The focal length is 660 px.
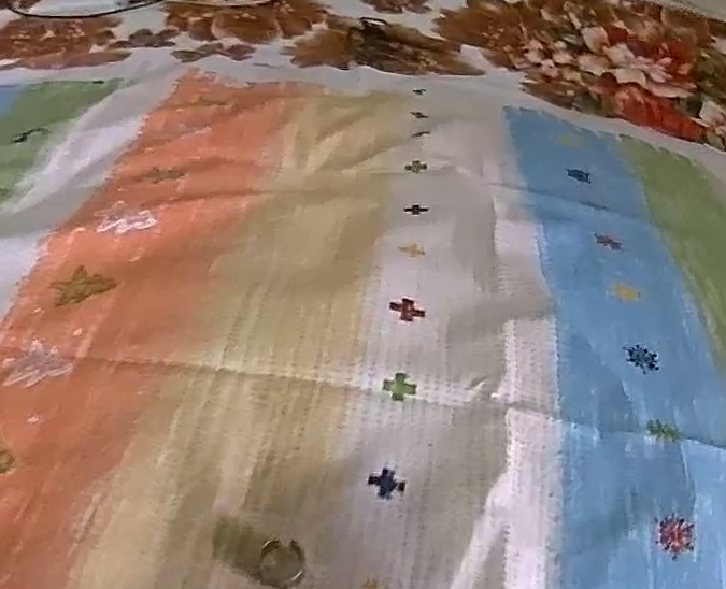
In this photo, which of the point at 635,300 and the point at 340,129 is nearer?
the point at 635,300

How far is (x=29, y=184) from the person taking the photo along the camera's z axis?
47.0 centimetres

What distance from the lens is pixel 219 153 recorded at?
51.1cm

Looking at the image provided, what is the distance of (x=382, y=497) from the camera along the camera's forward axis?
272 mm

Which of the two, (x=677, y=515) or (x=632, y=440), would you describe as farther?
(x=632, y=440)

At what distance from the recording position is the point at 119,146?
1.685 ft

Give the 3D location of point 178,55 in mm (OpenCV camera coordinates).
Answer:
(-191, -280, 700)

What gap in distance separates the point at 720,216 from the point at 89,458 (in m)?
0.539

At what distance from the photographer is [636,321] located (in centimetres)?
38.8

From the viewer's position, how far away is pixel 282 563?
0.243 meters

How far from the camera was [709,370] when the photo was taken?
36.4cm

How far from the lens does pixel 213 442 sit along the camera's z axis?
28.8 cm

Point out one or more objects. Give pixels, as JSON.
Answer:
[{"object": "small ring", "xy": [278, 562]}]

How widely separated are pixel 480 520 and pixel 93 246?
0.291 metres

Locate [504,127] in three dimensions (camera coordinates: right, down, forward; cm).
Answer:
(13.5, -15.8, 59.4)

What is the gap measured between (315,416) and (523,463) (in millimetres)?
100

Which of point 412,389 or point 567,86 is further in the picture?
point 567,86

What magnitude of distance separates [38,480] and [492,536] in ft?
0.663
